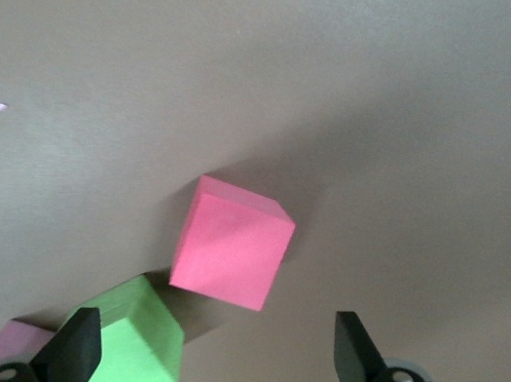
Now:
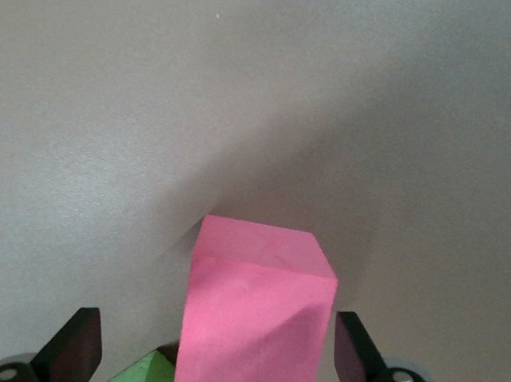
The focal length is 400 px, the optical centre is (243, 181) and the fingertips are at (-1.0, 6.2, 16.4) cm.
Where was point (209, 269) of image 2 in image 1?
[208, 205]
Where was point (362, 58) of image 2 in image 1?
[332, 82]
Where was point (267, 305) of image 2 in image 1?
[245, 235]
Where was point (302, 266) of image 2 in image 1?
[273, 213]
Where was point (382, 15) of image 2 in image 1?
[351, 56]
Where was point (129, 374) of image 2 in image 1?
[119, 288]
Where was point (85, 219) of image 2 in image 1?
[107, 162]
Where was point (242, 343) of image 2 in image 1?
[223, 259]
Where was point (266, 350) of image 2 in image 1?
[239, 267]
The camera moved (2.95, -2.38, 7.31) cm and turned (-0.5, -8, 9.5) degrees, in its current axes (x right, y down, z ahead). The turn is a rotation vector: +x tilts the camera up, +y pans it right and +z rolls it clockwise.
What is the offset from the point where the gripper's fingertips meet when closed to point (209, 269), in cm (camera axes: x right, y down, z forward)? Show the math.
In image 1: (208, 205)
Lens distortion: small
With the camera's turn undone = (208, 205) rotated by (0.5, 8, -9.5) degrees = (268, 202)
Parallax in y = 202 − 269 = -67 px
Pixels from centre = 202 − 181 = 21 px
Depth = (focal length × move down − pixels from centre × move ahead) ÷ parallax = (400 × (-2.38) − 21 × 7.31) ÷ (-67) = (-952 − 153.51) ÷ (-67) = -1105.51 ÷ (-67) = 16.5 cm
Right of the camera = (x − centre x) × depth ÷ focal length = (209 − 243) × 16.5 ÷ 400 = -1.4 cm
Down from the camera = (y − centre y) × depth ÷ focal length = (269 − 181) × 16.5 ÷ 400 = 3.6 cm
Offset = (right, down, depth) − fingertips = (-1.4, 3.6, 16.5) − (-1.0, 6.2, 16.4) = (-0.4, -2.6, 0.1) cm
Between the fingers? no
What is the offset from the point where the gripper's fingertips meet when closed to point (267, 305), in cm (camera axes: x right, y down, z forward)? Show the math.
In image 1: (245, 235)
Lens distortion: small
With the camera's turn undone = (245, 235) rotated by (0.5, 8, -9.5) degrees = (310, 226)
Parallax in y = 226 − 305 = -79 px
Pixels from centre = 226 − 181 = 45 px
Depth = (focal length × move down − pixels from centre × move ahead) ÷ parallax = (400 × (-2.38) − 45 × 7.31) ÷ (-79) = (-952 − 328.95) ÷ (-79) = -1280.95 ÷ (-79) = 16.2 cm
Right of the camera = (x − centre x) × depth ÷ focal length = (267 − 243) × 16.2 ÷ 400 = 1.0 cm
Down from the camera = (y − centre y) × depth ÷ focal length = (305 − 181) × 16.2 ÷ 400 = 5.0 cm
Offset = (right, down, depth) − fingertips = (1.0, 5.0, 16.2) − (-1.0, 6.2, 16.4) = (2.0, -1.2, -0.2) cm
Between the fingers? maybe
